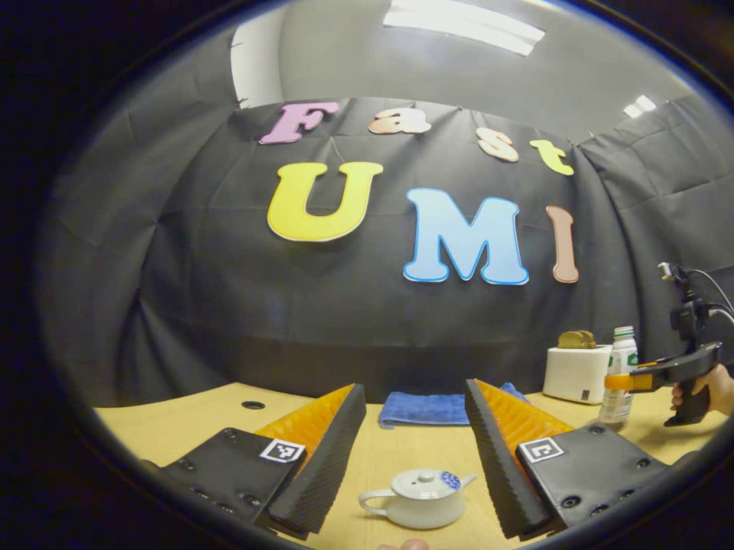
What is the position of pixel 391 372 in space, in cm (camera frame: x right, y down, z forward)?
(5.4, 28.2, 57.6)

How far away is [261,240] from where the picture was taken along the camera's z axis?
2.211 feet

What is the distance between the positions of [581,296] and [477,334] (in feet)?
1.456

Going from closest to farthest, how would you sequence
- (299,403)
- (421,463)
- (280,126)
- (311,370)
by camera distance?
(421,463) < (299,403) < (311,370) < (280,126)

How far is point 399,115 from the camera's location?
2.887 ft

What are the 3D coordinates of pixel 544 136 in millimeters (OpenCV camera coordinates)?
(880, -865, 833)

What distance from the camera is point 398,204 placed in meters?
0.709

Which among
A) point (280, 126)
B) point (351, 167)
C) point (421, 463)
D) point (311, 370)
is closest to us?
point (421, 463)

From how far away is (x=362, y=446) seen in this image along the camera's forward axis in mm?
324

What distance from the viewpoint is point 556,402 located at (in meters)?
0.413

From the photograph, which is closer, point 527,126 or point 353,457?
point 353,457

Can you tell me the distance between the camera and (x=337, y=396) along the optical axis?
0.429 feet

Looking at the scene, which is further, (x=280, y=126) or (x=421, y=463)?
(x=280, y=126)

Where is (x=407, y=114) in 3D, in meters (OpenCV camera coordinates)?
(0.143, -0.838, 0.880)

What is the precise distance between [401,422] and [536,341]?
46.6cm

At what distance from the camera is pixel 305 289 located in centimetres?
63.6

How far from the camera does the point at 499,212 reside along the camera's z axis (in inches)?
26.43

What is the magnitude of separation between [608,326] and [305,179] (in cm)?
122.1

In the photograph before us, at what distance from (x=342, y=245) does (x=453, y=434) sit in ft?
1.924

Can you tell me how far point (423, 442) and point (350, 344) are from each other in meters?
0.326

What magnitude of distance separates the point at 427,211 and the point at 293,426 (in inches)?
27.52

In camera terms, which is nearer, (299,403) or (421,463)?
(421,463)

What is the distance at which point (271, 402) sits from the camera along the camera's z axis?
1.664 ft
